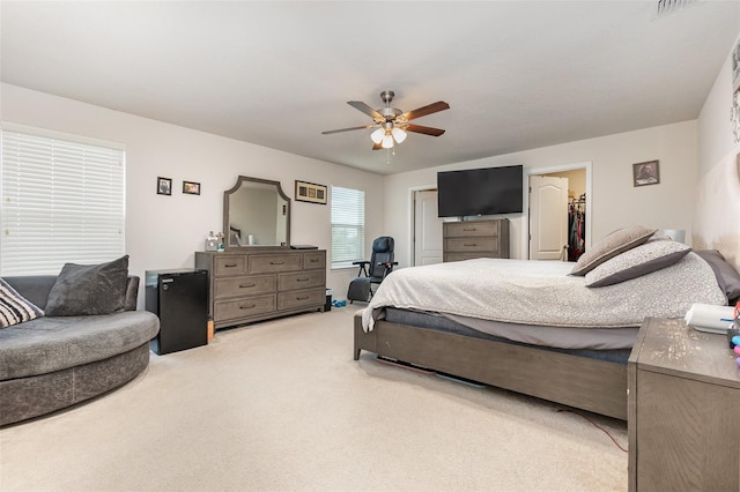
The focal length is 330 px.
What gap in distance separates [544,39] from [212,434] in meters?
3.09

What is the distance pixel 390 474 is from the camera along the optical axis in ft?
4.90

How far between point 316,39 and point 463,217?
387 centimetres

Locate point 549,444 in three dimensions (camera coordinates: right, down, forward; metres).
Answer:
(0.92, 1.02, 1.72)

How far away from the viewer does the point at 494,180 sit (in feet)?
16.4

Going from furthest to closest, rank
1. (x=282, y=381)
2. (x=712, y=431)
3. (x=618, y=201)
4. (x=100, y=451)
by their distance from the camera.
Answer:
(x=618, y=201) > (x=282, y=381) > (x=100, y=451) > (x=712, y=431)

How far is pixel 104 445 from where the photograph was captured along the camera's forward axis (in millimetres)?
1692

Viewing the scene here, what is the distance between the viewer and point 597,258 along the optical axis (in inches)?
80.4

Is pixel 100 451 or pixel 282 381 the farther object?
pixel 282 381

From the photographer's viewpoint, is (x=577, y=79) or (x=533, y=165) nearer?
(x=577, y=79)

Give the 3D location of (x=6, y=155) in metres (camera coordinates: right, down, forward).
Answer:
(-3.13, -0.78, 2.88)

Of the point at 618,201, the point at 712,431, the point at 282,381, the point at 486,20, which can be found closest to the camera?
the point at 712,431

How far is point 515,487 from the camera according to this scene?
1406 mm

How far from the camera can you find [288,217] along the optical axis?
497cm

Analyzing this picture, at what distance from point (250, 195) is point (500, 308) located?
3581 mm

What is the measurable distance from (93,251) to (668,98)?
569 centimetres

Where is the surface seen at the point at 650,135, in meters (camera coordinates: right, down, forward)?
(3.26, -1.29, 3.89)

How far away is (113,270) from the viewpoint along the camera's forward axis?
279cm

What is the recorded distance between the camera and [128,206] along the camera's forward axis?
3.53 metres

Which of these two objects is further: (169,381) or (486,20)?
(169,381)

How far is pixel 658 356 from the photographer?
1.05m

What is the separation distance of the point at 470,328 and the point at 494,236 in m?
2.88

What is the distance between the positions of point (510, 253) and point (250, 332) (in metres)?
3.81
